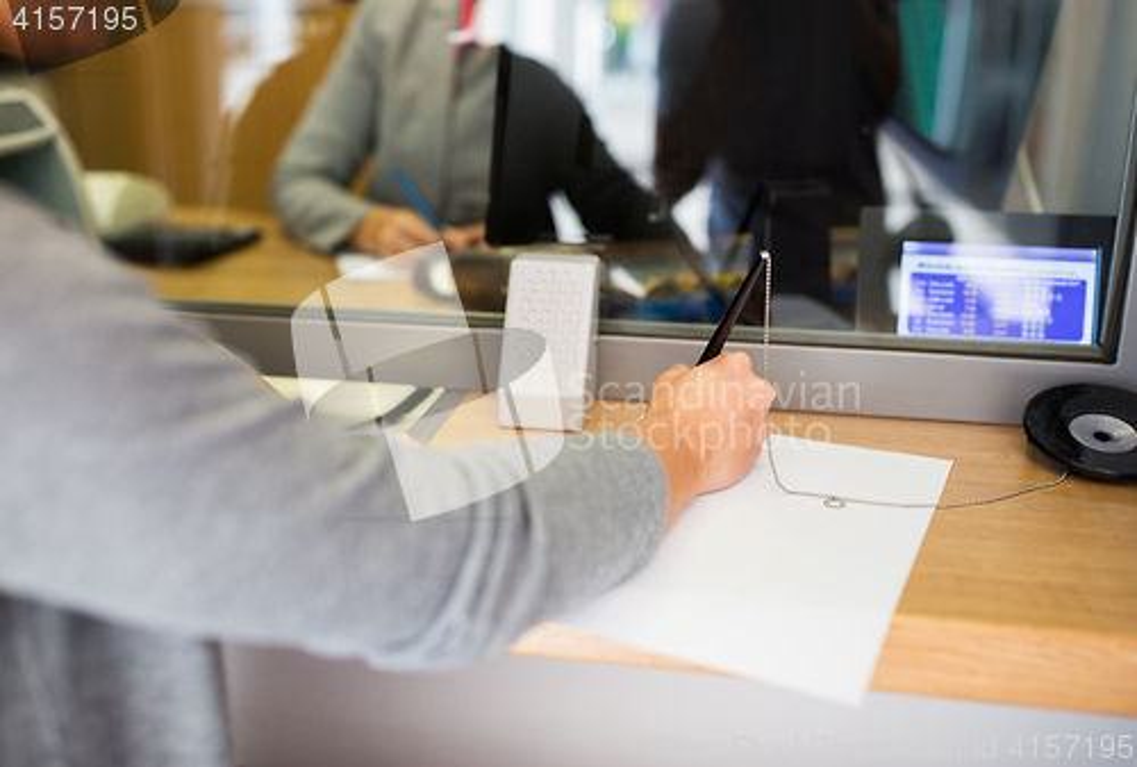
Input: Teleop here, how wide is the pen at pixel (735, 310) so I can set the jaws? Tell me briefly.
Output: About 0.3 inches.
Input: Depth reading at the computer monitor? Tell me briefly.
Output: Roughly 33.7 inches from the viewpoint.
